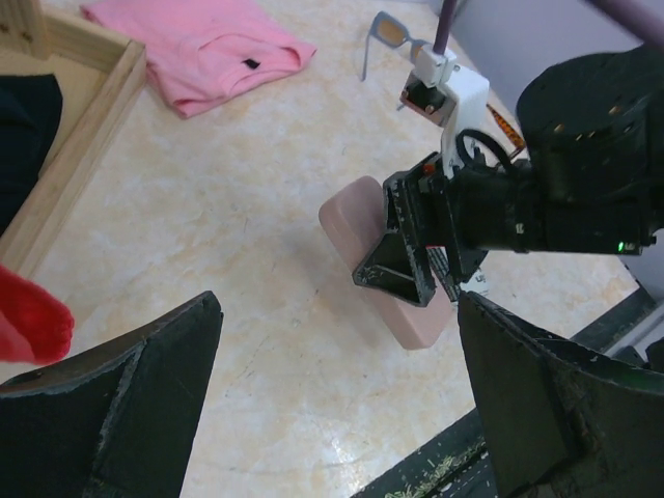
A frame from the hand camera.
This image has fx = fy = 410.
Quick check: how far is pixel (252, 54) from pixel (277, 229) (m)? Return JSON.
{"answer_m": 0.265}

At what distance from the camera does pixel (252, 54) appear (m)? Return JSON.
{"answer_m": 0.549}

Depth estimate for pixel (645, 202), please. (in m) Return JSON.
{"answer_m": 0.210}

